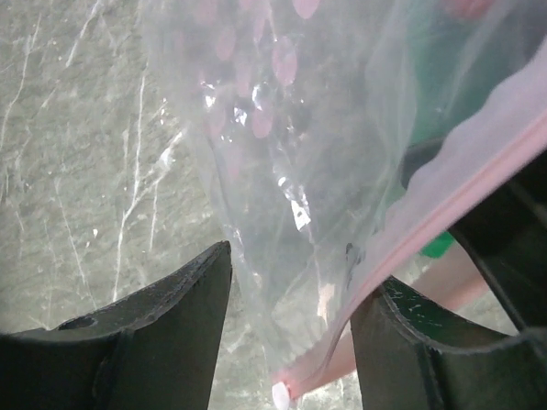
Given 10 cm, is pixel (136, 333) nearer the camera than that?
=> Yep.
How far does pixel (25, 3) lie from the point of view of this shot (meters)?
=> 0.384 m.
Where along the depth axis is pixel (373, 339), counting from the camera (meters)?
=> 0.092 m.
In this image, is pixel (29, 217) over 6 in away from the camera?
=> Yep.
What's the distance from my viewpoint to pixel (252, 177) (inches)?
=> 13.1 in.
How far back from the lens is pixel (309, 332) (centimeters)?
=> 31.7 cm.
